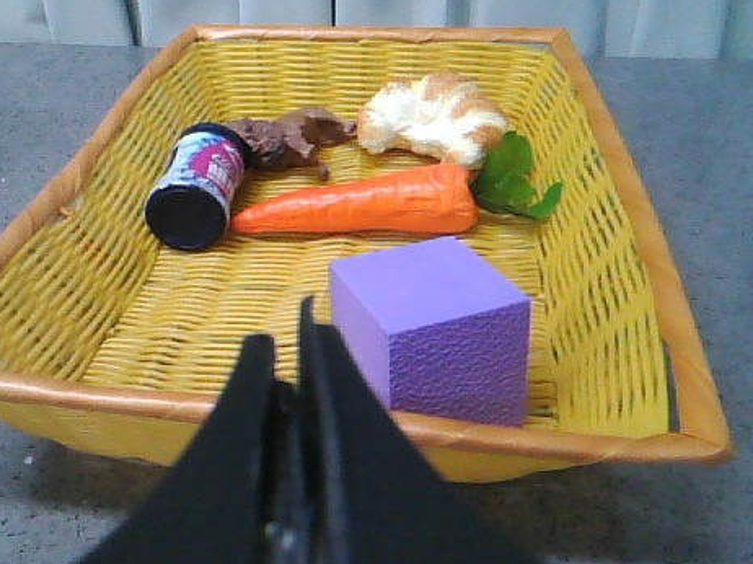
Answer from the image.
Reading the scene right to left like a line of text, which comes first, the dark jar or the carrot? The carrot
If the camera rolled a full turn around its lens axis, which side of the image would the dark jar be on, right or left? Left
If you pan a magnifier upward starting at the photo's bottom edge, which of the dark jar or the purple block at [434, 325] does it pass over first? The purple block
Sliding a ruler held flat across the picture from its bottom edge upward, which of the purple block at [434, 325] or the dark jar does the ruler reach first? The purple block
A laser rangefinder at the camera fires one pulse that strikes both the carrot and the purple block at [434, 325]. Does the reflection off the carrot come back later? Yes
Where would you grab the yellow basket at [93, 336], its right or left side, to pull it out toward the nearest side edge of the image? Left
